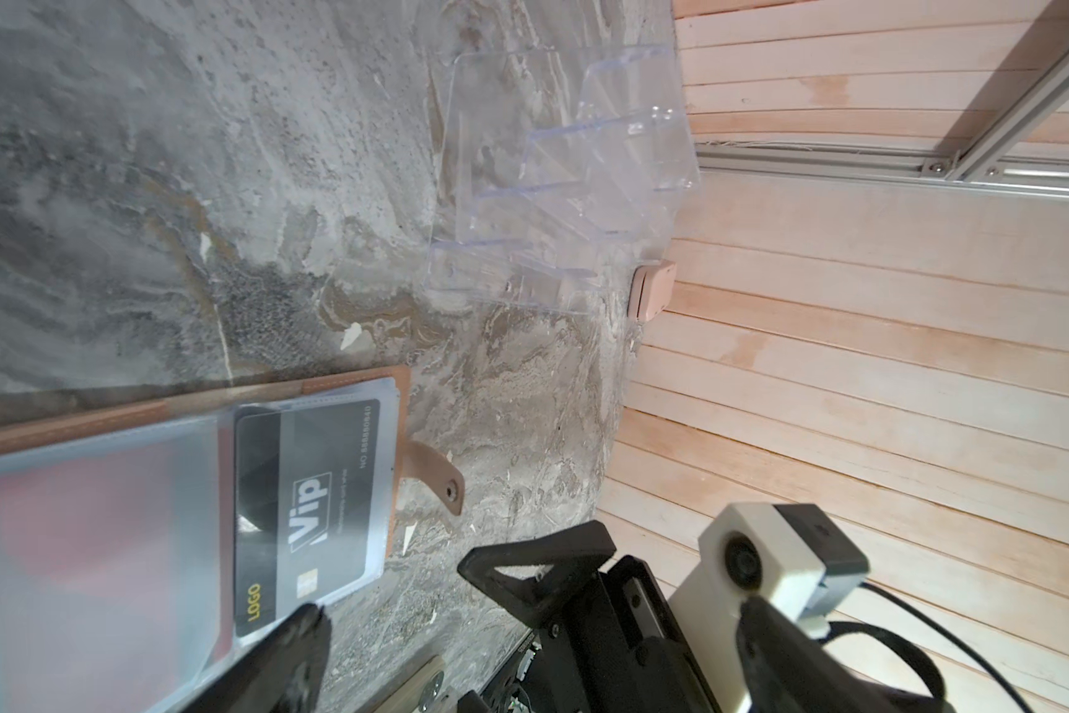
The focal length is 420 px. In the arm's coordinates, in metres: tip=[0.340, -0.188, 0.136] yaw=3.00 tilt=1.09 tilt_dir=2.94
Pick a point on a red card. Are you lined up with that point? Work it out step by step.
Red card: pixel (89, 513)
Spot straight below the gripper: (225, 454)
Error right in the image ≈ -0.035 m
Error up in the image ≈ 0.005 m (measured in the arm's xy plane; from this camera angle, the point appears below the landing spot)
Image right, in the arm's axes = (cos(yaw), sin(yaw)) = (cos(3.00), sin(3.00)) = (-0.990, 0.141)
Image up, in the arm's axes = (-sin(yaw), cos(yaw)) = (-0.141, -0.990)
Move = error right × image right + error up × image up = -0.035 × (-0.990, 0.141) + 0.005 × (-0.141, -0.990) = (0.034, -0.010) m
Target = tip + move = (0.340, -0.188) + (0.034, -0.010) = (0.374, -0.198) m
Length of the move = √(0.034² + (-0.010)²) = 0.035 m
Lined up (within 0.02 m)? 0.035 ≥ 0.02, so no
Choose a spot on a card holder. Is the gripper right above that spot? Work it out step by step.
Card holder: pixel (360, 380)
Spot straight below the gripper: (225, 454)
Error right in the image ≈ 0.058 m
Error up in the image ≈ -0.002 m
Image right, in the arm's axes = (cos(yaw), sin(yaw)) = (cos(3.00), sin(3.00)) = (-0.990, 0.141)
Image up, in the arm's axes = (-sin(yaw), cos(yaw)) = (-0.141, -0.990)
Move = error right × image right + error up × image up = 0.058 × (-0.990, 0.141) + (-0.002) × (-0.141, -0.990) = (-0.057, 0.010) m
Target = tip + move = (0.340, -0.188) + (-0.057, 0.010) = (0.283, -0.178) m
Length of the move = √((-0.057)² + 0.010²) = 0.058 m
Lined up (within 0.02 m)? 0.058 ≥ 0.02, so no
